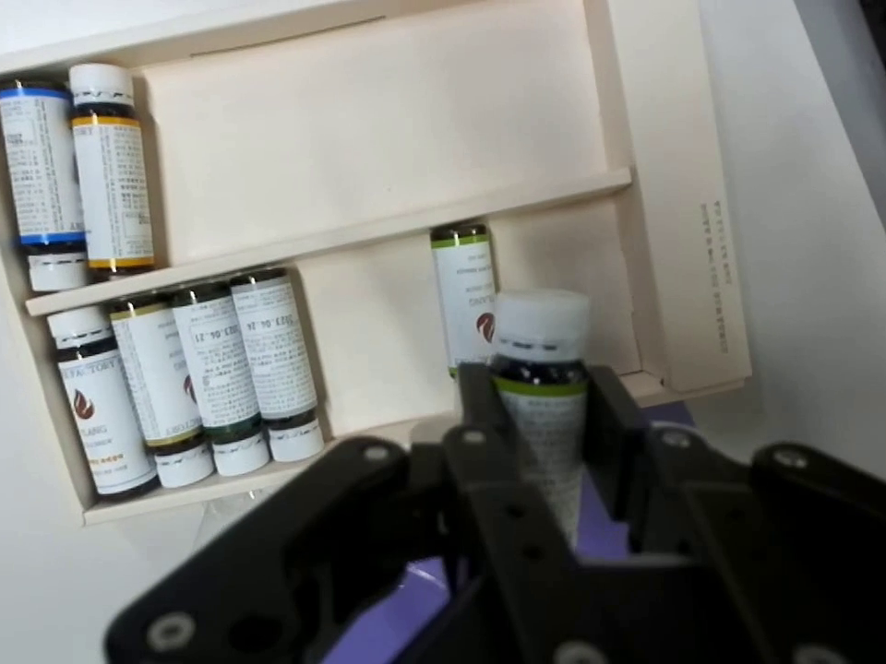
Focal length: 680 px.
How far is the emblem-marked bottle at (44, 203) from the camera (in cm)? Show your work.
Real size ≈ 7.9 cm
Edge pixels: (32, 79), (53, 290)
Apparent size = √((53 - 32)² + (290 - 79)²) = 212 px
Depth = focal length × real size / apparent size = 680 × 7.9 / 212 = 25.3 cm
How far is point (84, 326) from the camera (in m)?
0.268
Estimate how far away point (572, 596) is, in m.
0.078
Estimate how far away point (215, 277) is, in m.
0.274
